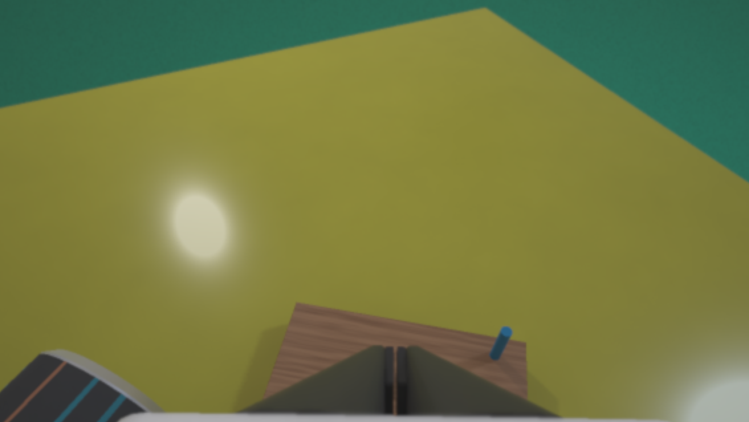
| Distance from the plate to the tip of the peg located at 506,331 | 0.024 m |
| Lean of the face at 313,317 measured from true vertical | 90 degrees |
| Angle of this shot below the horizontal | 46 degrees |
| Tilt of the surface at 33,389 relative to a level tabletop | 12 degrees |
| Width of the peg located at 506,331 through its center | 0.006 m |
